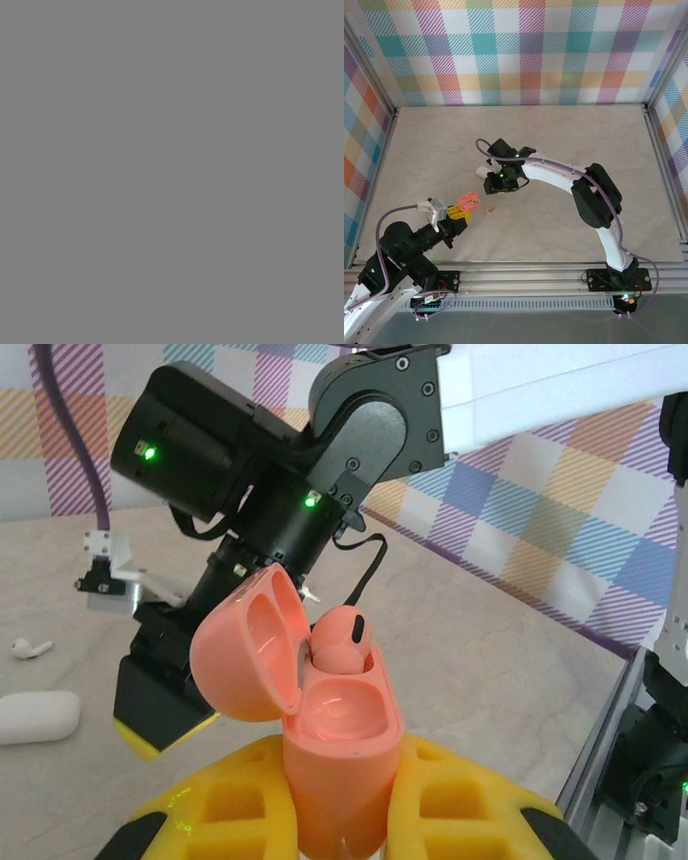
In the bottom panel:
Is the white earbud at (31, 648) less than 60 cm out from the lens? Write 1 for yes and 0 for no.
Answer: 1
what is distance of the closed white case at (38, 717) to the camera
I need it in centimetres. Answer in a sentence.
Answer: The distance from the camera to the closed white case at (38, 717) is 32.3 cm.
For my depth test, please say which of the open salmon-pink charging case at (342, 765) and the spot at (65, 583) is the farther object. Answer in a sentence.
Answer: Measured from the camera, the farther of the open salmon-pink charging case at (342, 765) and the spot at (65, 583) is the spot at (65, 583).
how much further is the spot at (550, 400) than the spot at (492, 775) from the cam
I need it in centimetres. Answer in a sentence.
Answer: Along the depth axis, the spot at (550, 400) lies beyond the spot at (492, 775) by 14.9 cm.
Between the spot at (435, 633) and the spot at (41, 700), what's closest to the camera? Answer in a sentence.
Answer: Of the spot at (435, 633) and the spot at (41, 700), the one in front from the camera's view is the spot at (41, 700).
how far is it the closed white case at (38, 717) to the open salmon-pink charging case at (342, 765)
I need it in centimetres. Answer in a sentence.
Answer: The real-world distance between the closed white case at (38, 717) and the open salmon-pink charging case at (342, 765) is approximately 35.4 cm.
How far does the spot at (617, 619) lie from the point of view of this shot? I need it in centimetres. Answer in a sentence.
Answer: The spot at (617, 619) is at a depth of 72.7 cm.
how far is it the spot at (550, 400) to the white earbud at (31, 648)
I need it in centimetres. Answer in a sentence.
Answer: Measured point to point, the spot at (550, 400) and the white earbud at (31, 648) are 45.7 cm apart.
